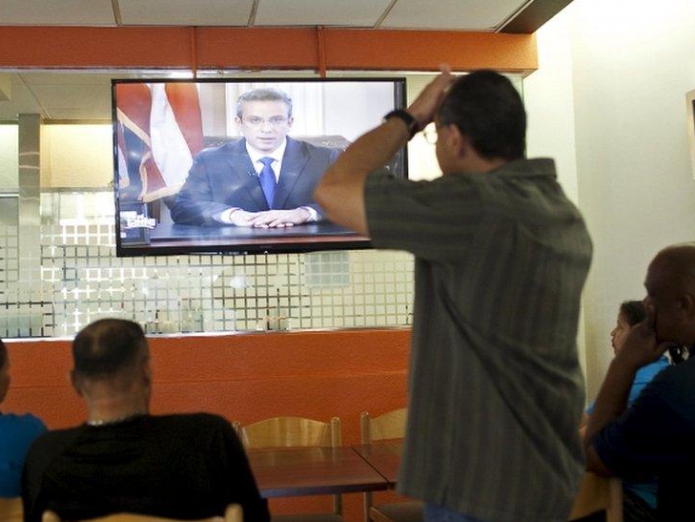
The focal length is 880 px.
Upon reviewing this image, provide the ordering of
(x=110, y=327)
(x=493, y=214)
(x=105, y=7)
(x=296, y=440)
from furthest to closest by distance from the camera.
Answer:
(x=105, y=7) > (x=296, y=440) > (x=110, y=327) > (x=493, y=214)

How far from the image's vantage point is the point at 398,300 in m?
4.90

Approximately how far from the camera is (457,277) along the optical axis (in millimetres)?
1436

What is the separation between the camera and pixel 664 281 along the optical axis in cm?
221

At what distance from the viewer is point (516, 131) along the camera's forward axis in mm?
1525

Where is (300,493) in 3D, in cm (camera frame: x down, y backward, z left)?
(64, -243, 13)

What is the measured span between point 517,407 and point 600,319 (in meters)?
3.61

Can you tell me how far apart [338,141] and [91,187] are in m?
1.42

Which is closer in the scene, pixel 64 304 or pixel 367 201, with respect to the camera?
pixel 367 201

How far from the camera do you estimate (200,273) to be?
15.6 feet

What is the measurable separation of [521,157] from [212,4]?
3217 mm

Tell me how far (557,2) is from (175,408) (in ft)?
9.45

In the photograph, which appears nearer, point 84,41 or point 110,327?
point 110,327

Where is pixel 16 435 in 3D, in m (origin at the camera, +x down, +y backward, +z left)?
(0.45, -2.27, 0.86)

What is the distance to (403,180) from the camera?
1446mm

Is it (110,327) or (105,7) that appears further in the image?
(105,7)

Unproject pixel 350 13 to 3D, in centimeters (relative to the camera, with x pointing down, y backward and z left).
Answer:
(-130, -463, -1)

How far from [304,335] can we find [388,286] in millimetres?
568

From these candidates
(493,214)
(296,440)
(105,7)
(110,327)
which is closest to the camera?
(493,214)

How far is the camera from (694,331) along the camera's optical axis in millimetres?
2153

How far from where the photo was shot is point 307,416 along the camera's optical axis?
4559 mm

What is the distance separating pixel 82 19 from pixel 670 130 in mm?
2970

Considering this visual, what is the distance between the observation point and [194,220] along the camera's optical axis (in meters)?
4.62
